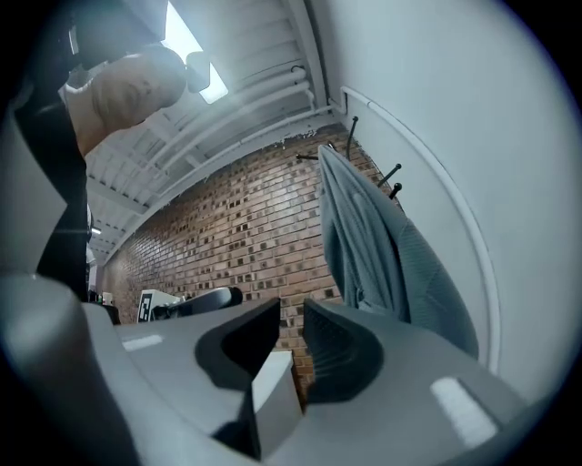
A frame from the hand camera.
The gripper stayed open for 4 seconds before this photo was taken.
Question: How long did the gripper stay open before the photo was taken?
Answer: 4 seconds

Question: Need depth of the spot at pixel (225, 224) from the camera. Reply in plain English.
Answer: The spot at pixel (225, 224) appears at a camera distance of 41.0 inches.

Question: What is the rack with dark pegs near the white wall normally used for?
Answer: It is normally used for hanging up coats and other clothes.

Question: How far is the spot at pixel (283, 301) located from the spot at pixel (184, 197)? Reply in plain English.
Answer: The straight-line distance between the spot at pixel (283, 301) and the spot at pixel (184, 197) is 63.9 inches.

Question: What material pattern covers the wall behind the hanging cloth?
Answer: Brick

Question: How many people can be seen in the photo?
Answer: There is one person in the photo.

